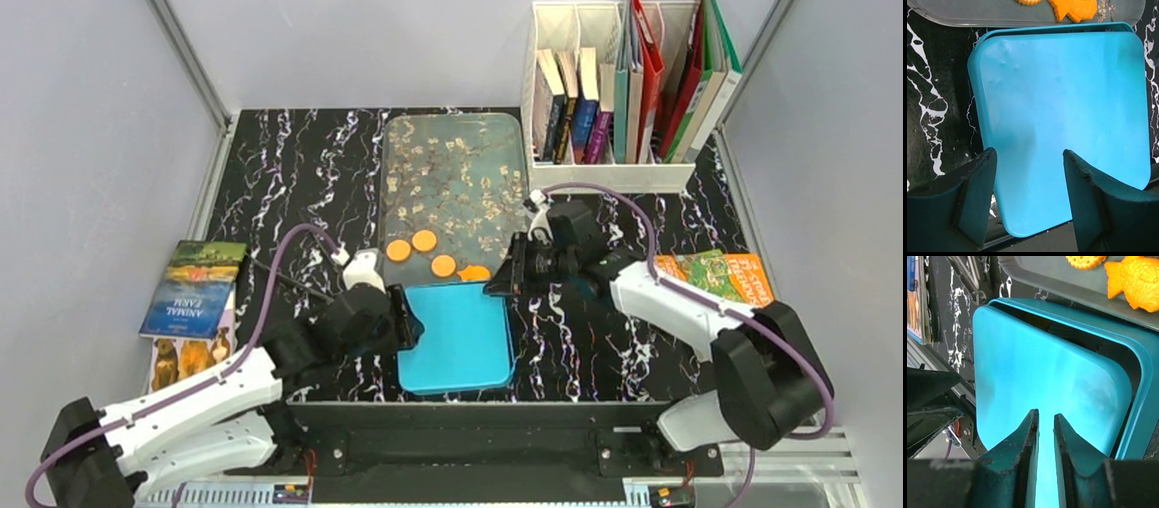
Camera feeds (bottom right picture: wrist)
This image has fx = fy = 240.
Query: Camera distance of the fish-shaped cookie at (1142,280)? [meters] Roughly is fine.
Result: The fish-shaped cookie at (1142,280) sits about 0.17 m away.
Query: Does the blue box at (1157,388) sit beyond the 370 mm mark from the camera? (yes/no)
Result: No.
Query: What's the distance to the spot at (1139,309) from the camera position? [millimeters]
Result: The depth is 185 mm.
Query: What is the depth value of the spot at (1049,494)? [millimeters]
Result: About 218 mm.
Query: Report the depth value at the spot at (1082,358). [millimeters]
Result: It's roughly 160 mm from the lens.
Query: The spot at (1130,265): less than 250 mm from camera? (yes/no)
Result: Yes.
